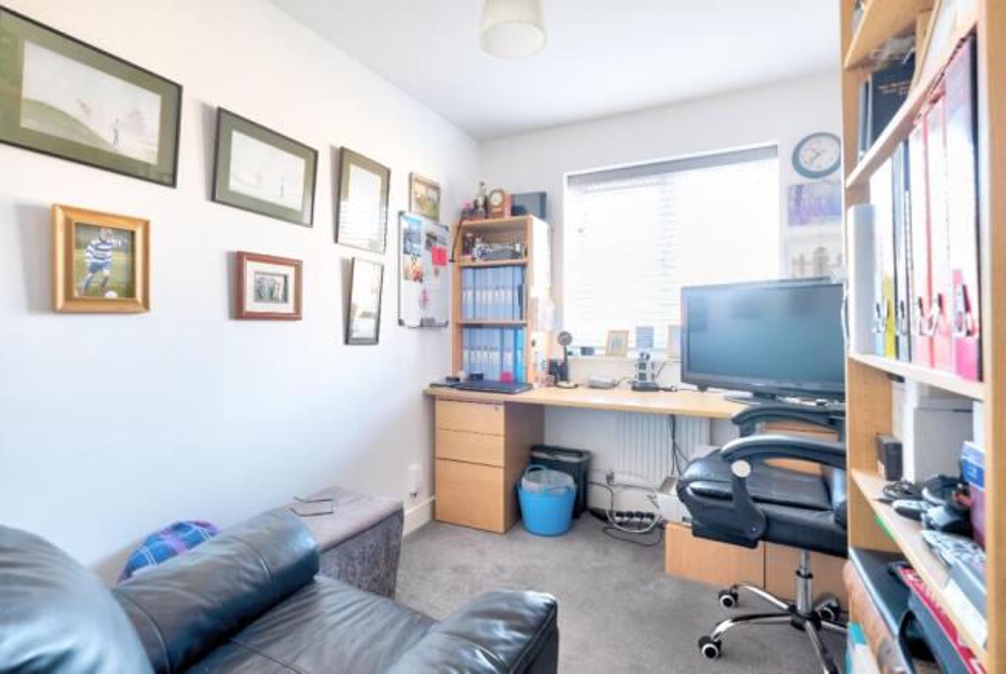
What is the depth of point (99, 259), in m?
1.216
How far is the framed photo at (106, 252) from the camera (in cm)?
123.3
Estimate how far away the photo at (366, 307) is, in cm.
209.9
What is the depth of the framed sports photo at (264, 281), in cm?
168.8
